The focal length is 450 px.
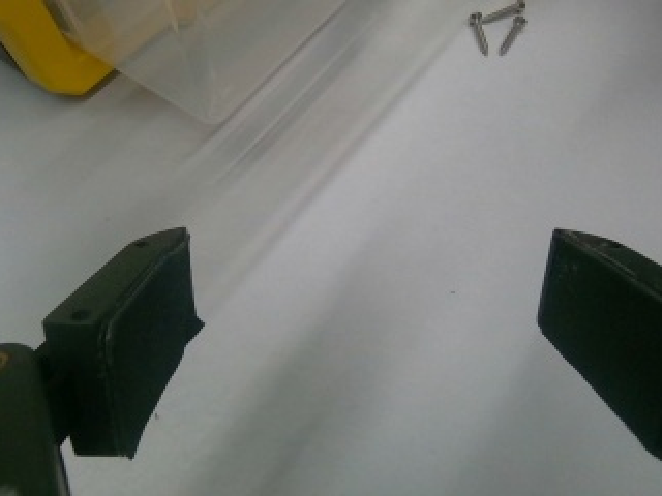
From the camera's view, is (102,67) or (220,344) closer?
(220,344)

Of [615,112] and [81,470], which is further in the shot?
[615,112]

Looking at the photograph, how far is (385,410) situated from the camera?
0.153 m

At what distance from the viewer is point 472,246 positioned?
0.592ft

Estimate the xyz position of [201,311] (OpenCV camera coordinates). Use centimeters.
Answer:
(-4.8, 2.4, 16.6)

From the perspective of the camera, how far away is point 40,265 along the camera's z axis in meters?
0.173

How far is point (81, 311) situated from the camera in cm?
6.9

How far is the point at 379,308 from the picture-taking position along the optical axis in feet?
0.552

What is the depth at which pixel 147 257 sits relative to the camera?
8.7cm

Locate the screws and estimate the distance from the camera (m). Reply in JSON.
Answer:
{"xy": [512, 38], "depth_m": 0.231}

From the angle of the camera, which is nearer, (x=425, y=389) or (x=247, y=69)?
(x=425, y=389)

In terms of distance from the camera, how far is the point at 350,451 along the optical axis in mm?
147

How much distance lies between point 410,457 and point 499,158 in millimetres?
130

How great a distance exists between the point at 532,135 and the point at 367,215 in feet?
0.290

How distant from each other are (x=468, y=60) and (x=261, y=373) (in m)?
0.179

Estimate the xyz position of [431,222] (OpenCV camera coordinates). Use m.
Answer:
(0.041, -0.011, 0.185)

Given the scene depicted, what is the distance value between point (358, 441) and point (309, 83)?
159mm

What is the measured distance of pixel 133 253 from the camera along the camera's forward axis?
3.51 inches
